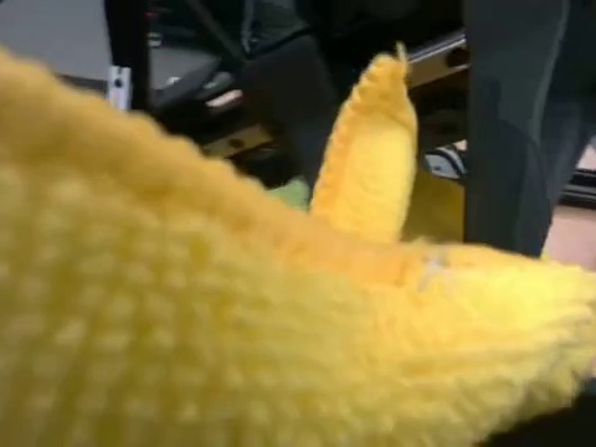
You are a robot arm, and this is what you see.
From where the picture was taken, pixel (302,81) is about four inches away.
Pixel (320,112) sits four inches from the camera.
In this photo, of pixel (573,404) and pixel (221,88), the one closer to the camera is pixel (573,404).
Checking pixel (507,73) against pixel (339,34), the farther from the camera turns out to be pixel (339,34).
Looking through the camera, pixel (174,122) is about six inches away.
